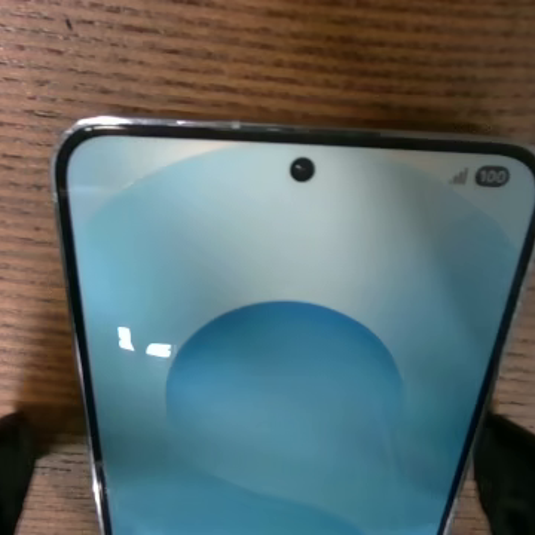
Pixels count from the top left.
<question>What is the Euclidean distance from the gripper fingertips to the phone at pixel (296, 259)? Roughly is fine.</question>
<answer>4 cm</answer>
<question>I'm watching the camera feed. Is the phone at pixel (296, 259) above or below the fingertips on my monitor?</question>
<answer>above</answer>
